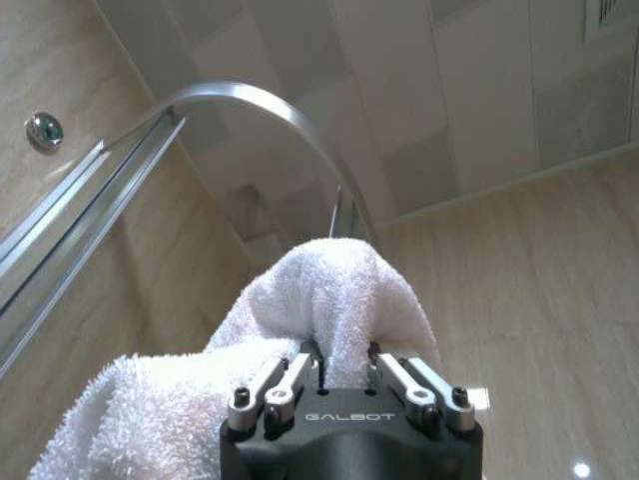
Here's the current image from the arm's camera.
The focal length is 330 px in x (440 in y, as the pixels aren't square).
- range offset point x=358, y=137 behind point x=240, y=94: 0.420 m
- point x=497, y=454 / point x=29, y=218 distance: 1.486 m
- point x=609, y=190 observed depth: 1.229 m
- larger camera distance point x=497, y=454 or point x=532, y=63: point x=532, y=63
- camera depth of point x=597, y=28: 1.108 m
